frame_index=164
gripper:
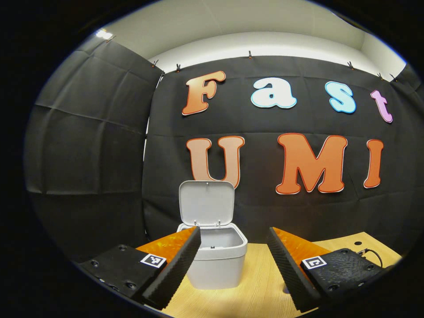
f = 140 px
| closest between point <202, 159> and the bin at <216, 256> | The bin at <216, 256>. |
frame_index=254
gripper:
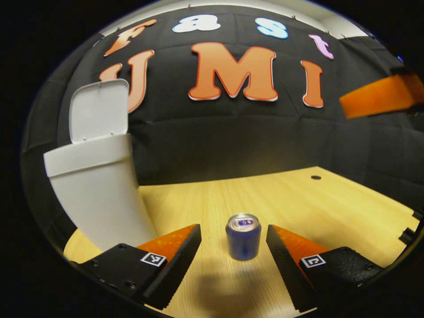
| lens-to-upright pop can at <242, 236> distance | 181 millimetres. |
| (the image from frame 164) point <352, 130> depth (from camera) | 453 millimetres. |
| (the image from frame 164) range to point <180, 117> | 882 millimetres. |
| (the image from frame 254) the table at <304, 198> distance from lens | 400 millimetres. |
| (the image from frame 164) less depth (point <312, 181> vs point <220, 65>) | Point <312, 181>. |
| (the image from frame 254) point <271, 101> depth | 530 millimetres. |
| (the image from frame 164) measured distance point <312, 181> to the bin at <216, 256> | 557 millimetres. |
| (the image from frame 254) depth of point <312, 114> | 550 millimetres. |
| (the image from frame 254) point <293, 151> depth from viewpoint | 632 millimetres. |
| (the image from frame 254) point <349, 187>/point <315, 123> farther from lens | Point <315, 123>. |
